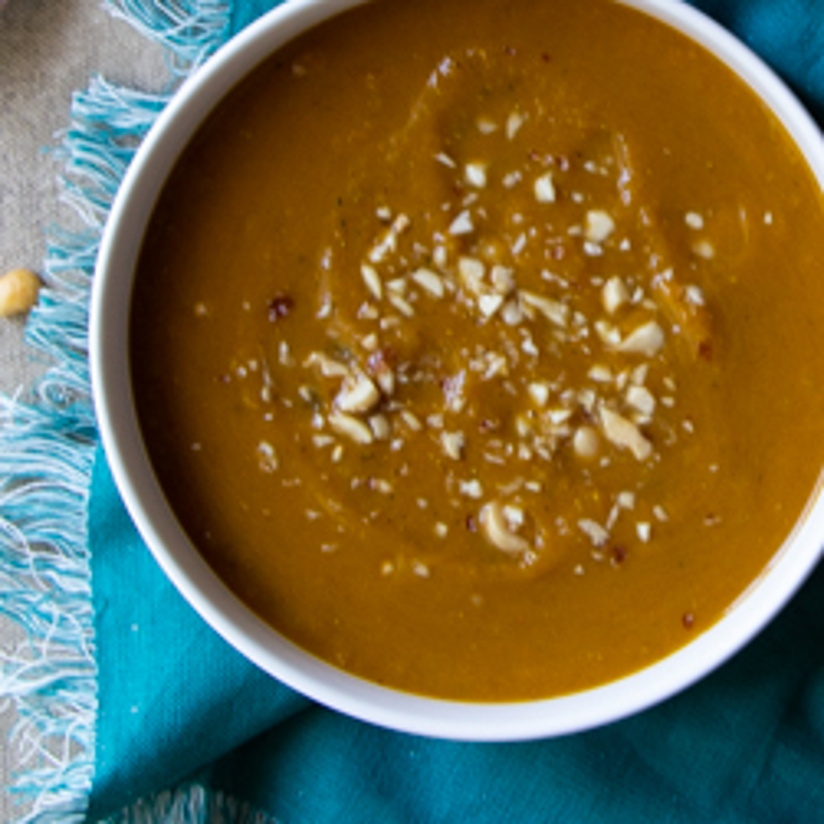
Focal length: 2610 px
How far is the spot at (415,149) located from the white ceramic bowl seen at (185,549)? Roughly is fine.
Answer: 86 mm
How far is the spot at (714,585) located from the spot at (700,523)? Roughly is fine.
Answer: 12 mm
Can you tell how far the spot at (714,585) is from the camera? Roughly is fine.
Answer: 489 mm
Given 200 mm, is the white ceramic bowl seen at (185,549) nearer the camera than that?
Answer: no
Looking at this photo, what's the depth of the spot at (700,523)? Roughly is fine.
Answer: 488 mm
